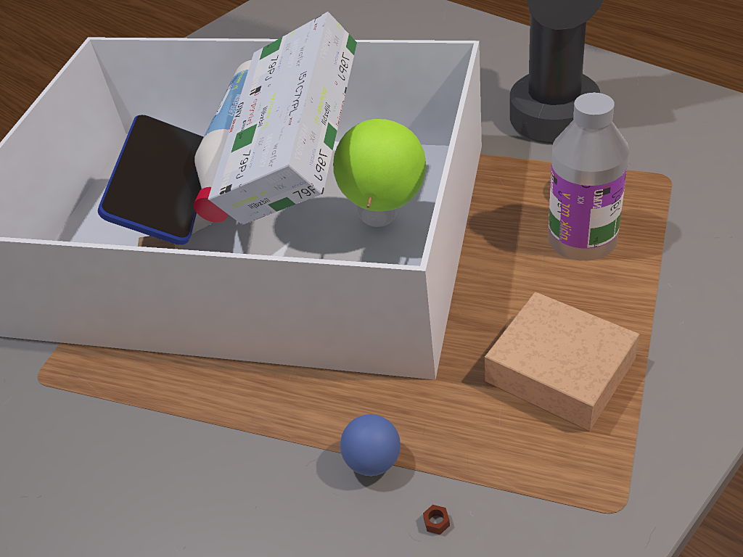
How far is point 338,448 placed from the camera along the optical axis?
627mm

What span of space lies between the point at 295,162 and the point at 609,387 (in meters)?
0.28

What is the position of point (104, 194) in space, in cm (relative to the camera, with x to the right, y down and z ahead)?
(-21.9, -7.0, 69.8)

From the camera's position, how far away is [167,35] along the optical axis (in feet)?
8.13

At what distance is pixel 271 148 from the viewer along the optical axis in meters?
0.66

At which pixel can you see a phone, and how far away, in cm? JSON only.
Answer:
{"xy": [154, 181], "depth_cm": 73.7}

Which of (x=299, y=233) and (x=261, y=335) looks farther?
(x=299, y=233)

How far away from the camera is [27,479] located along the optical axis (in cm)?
63.9

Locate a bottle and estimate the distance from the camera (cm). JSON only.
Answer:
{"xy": [588, 181], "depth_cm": 67.2}

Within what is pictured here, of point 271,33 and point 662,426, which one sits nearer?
point 662,426

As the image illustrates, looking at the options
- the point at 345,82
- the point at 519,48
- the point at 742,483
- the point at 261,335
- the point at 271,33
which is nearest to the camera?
the point at 261,335

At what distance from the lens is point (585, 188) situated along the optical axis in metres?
0.68

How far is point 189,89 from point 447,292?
37.9 cm

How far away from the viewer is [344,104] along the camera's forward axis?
2.809ft

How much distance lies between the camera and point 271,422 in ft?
2.13

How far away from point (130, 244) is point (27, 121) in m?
0.14

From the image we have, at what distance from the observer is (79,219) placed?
848 millimetres

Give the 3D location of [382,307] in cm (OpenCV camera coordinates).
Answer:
(0.8, 2.1, 61.3)

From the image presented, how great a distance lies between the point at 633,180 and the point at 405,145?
242 millimetres
